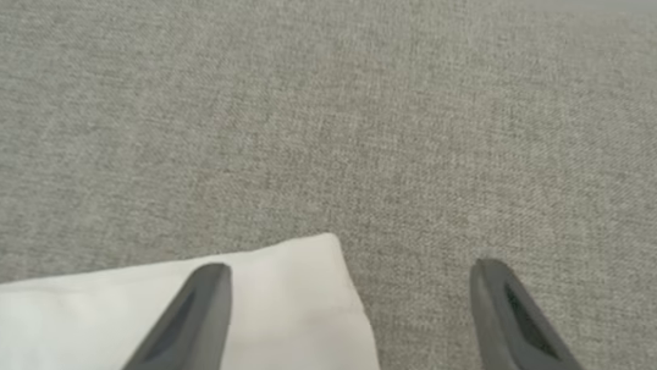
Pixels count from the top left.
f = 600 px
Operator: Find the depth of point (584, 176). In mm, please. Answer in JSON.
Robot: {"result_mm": 131}
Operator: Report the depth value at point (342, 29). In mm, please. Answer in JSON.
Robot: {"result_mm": 154}
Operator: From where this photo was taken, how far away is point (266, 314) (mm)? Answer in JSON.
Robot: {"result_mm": 117}
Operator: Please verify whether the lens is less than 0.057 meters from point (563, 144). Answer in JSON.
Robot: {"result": false}
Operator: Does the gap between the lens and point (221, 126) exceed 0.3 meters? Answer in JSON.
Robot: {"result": false}
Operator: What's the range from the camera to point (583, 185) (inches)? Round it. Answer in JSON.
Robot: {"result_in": 5}
